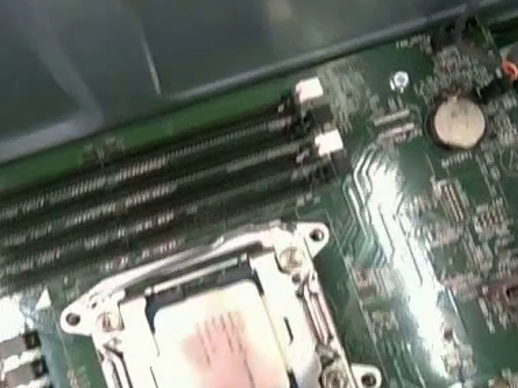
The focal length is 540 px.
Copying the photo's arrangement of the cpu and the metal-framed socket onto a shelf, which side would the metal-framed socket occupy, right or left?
left
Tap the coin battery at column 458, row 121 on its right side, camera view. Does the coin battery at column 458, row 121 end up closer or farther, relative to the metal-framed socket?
closer
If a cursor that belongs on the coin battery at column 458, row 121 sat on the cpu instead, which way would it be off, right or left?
left
